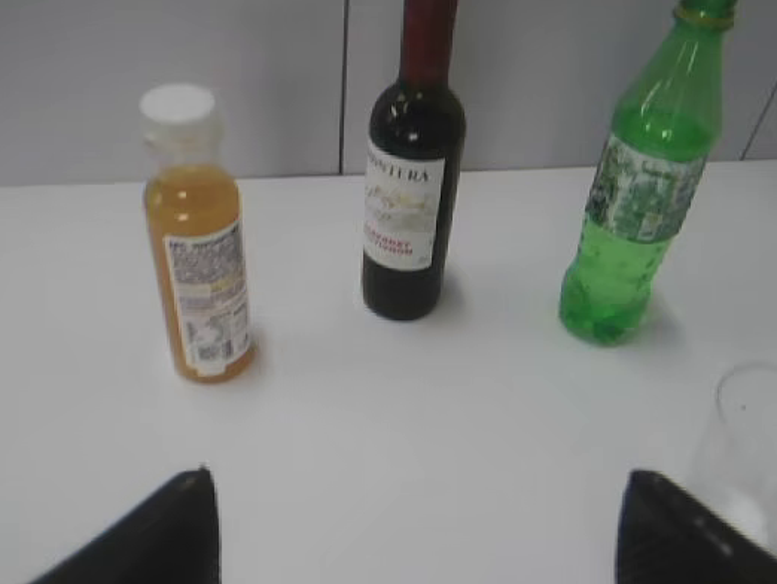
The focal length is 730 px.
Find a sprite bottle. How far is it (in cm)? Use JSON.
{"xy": [636, 195], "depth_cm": 42.8}
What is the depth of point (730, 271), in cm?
60.4
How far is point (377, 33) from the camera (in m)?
0.571
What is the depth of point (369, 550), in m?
0.402
